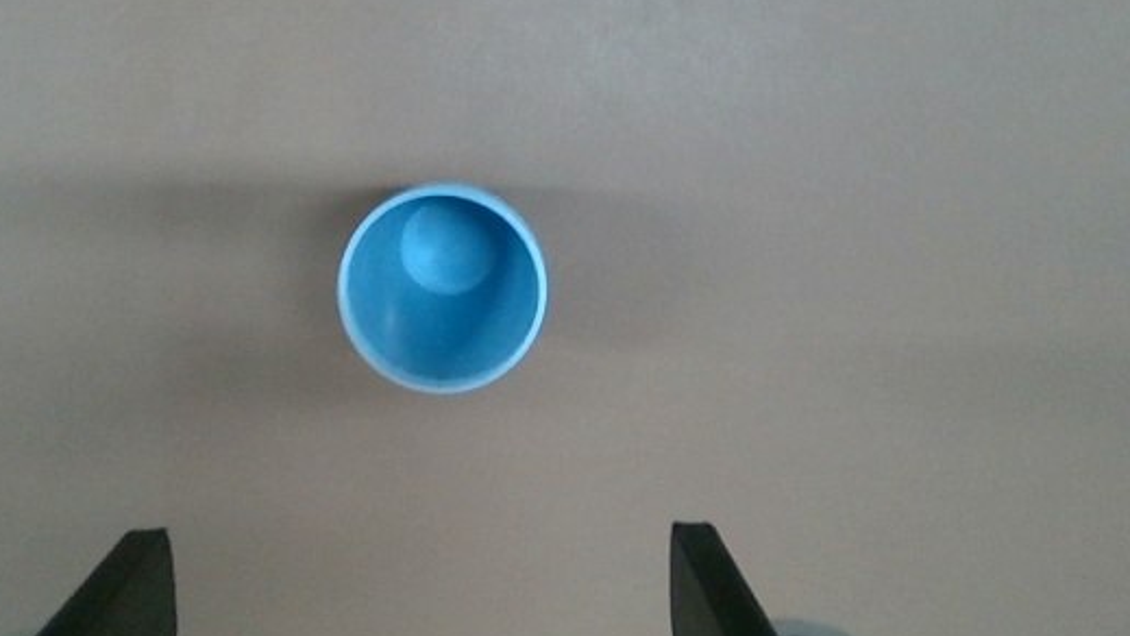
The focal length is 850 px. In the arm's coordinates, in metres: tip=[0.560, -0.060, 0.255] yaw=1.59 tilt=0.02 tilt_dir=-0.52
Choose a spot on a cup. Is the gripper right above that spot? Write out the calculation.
Cup: at (440, 279)
Spot straight below the gripper: (456, 290)
Error right in the picture ~ -0.007 m
Error up in the picture ~ 0.004 m
Picture right, in the arm's axes = (cos(yaw), sin(yaw)) = (cos(1.59), sin(1.59)) = (-0.019, 1.000)
Picture up, in the arm's axes = (-sin(yaw), cos(yaw)) = (-1.000, -0.019)
Move = error right * picture right + error up * picture up = -0.007 * (-0.019, 1.000) + 0.004 * (-1.000, -0.019) = (-0.004, -0.007) m
Goal = tip + move = (0.560, -0.060) + (-0.004, -0.007) = (0.556, -0.067) m
Length of the move = sqrt((-0.004)**2 + (-0.007)**2) = 0.008 m
Lined up (within 0.02 m)? 0.008 < 0.02, so yes
